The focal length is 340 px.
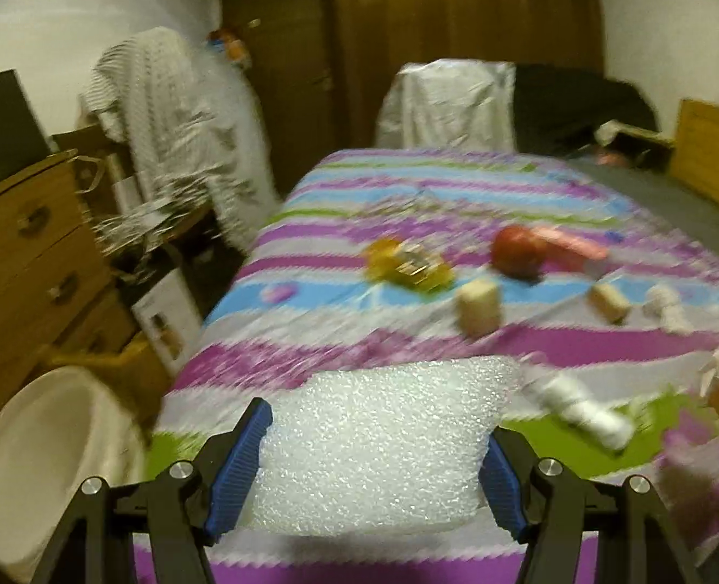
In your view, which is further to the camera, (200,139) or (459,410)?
(200,139)

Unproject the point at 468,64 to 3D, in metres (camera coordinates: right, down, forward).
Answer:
(0.582, -1.275, 1.452)

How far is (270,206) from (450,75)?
1.248 m

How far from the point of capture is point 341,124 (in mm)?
2430

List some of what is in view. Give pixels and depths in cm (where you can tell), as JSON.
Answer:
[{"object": "striped bedspread", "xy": [364, 576], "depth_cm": 13.1}, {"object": "bubbly white foam sheet", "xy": [380, 439], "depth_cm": 8.9}, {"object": "round white bin", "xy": [38, 472]}]

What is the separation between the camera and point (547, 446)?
18.7 centimetres

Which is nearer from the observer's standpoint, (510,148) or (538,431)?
(538,431)

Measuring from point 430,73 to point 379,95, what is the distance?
0.503 metres

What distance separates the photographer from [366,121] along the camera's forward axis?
77.53 inches

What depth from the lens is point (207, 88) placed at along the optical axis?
1294mm

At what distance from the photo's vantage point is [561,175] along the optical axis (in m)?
0.893

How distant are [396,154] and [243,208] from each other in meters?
0.726

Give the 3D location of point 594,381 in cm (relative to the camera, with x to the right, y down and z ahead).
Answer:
(20.6, 7.4, 23.0)

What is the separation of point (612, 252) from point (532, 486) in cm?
58.2

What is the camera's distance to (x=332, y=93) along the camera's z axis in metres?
2.303

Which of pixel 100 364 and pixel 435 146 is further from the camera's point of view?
pixel 435 146

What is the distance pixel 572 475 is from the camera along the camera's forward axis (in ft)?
0.202

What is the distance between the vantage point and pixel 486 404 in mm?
89
